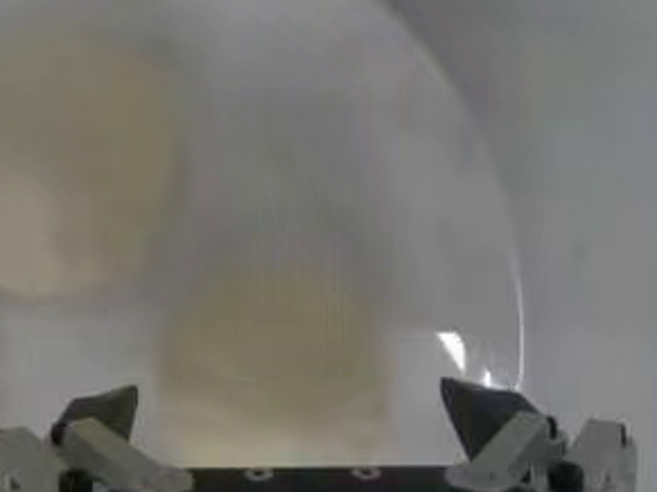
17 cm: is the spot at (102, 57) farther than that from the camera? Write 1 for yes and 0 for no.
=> 1
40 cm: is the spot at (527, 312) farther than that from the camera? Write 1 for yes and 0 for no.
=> 0
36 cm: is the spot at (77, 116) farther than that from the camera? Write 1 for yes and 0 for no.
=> 0
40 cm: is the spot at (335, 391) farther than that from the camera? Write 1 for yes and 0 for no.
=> 0
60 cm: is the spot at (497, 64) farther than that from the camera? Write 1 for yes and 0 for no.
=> 0
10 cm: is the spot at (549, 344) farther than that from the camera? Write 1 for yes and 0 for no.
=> 1
